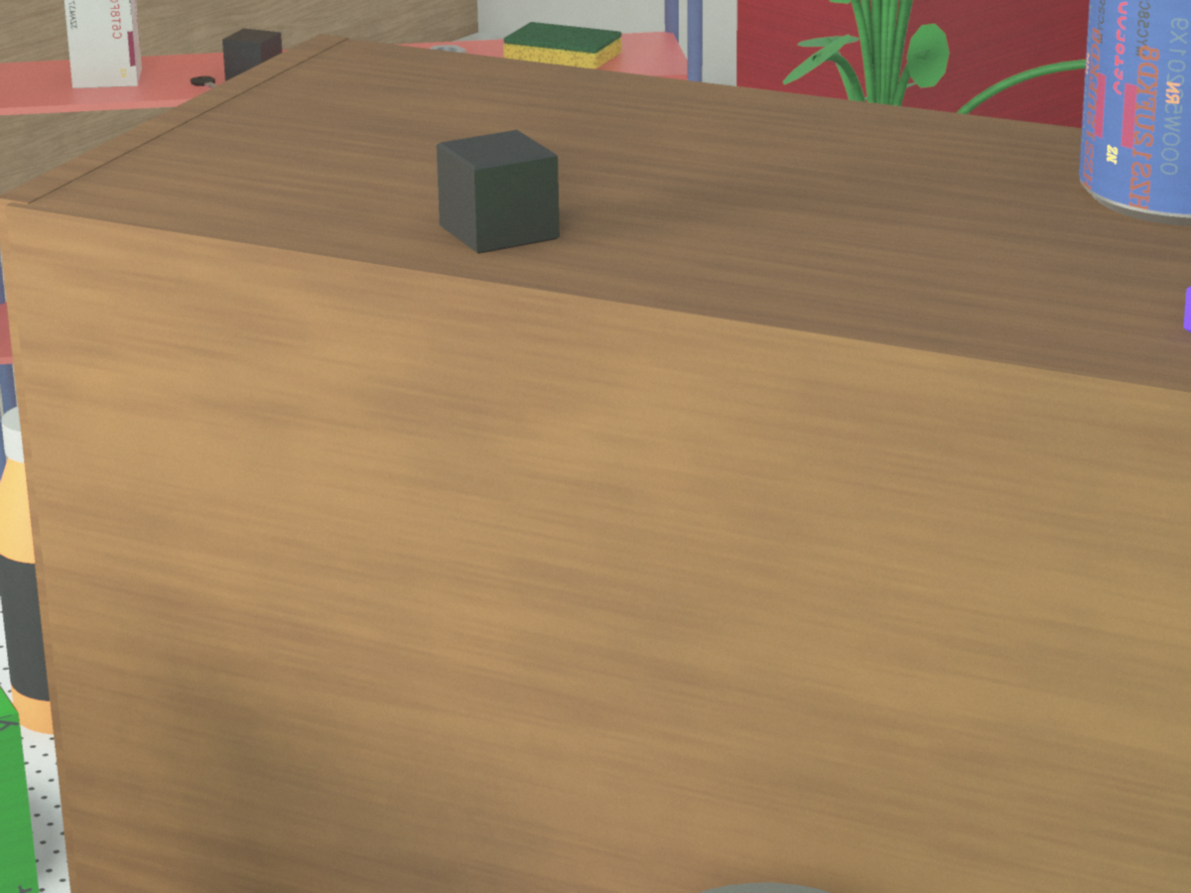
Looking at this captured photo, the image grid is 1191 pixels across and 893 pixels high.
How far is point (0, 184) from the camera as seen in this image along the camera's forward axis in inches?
170.82

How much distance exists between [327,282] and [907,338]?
175 millimetres

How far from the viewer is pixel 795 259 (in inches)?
31.49

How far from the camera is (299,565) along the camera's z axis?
0.86m

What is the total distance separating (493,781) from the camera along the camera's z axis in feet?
2.81

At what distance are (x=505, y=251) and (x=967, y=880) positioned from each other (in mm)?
223

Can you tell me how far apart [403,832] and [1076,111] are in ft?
5.37

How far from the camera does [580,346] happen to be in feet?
2.57

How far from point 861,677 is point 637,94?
0.830ft

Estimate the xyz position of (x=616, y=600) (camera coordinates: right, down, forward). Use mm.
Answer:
(6, 45, 810)

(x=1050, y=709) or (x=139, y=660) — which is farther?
(x=139, y=660)

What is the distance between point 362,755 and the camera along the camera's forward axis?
0.88 metres

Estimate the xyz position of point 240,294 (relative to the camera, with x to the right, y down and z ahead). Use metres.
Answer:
(-0.105, -0.045, 0.826)

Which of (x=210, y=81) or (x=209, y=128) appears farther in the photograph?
(x=210, y=81)

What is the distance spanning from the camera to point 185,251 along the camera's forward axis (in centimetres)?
82.9

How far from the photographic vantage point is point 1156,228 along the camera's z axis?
2.687ft

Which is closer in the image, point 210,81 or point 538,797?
point 538,797

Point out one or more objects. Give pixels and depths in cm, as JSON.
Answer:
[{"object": "block", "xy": [498, 191], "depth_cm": 80.2}]
